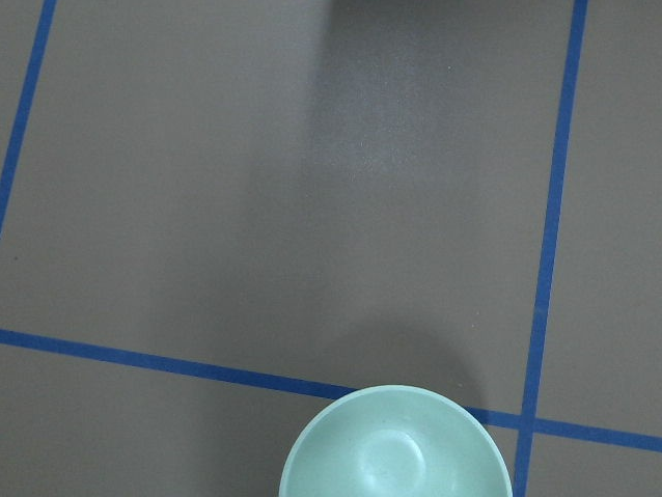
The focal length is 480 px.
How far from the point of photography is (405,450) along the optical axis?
327 mm

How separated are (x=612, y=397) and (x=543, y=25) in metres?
0.278

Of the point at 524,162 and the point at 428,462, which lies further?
the point at 524,162

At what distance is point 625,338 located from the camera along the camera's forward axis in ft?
1.110

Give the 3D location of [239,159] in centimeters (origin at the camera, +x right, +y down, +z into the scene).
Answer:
(-6.8, -6.6, 35.5)

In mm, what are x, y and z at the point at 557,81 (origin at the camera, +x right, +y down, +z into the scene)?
(170, -125, 357)

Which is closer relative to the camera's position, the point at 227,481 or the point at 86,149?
the point at 227,481

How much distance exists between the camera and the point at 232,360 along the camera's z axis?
1.118 ft

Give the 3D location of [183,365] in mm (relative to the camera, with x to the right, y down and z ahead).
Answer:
(-105, 84, 341)

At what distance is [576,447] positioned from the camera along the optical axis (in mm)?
332

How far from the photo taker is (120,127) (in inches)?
14.10

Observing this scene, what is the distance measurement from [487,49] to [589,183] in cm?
12.6

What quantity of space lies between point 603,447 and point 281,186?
0.957 ft

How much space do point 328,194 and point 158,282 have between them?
0.456ft

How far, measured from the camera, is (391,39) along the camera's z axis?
36.2cm

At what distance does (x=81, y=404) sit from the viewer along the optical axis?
339mm

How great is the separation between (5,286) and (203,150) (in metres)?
0.175

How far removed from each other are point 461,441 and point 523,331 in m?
0.092

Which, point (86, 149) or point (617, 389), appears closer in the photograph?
point (617, 389)

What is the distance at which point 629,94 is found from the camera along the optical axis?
1.167 feet

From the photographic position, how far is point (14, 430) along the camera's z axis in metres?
0.338
